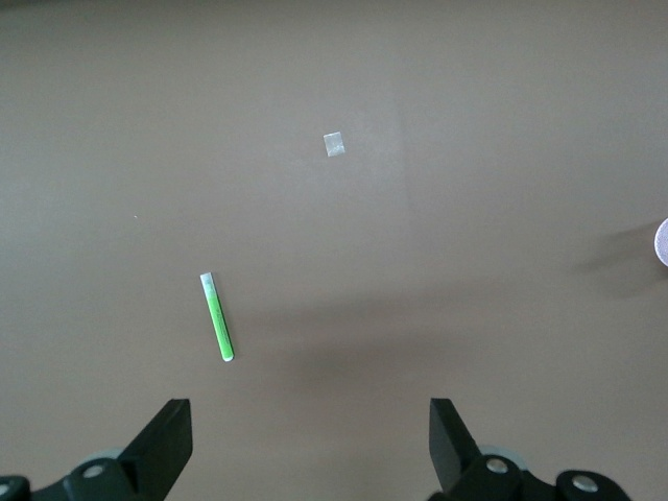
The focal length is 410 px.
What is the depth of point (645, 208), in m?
0.545
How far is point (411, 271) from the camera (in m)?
0.569
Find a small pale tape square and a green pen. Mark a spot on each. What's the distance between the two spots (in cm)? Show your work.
Small pale tape square: at (335, 146), depth: about 55.7 cm
Green pen: at (207, 281), depth: about 58.0 cm
Gap in the image plane: about 26.2 cm
Depth gap = 58.0 - 55.7 = 2.3 cm
Total distance = sqrt(gap in the image plane^2 + depth gap^2) = sqrt(26.2^2 + 2.3^2) = 26.3 cm
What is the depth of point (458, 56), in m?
0.537
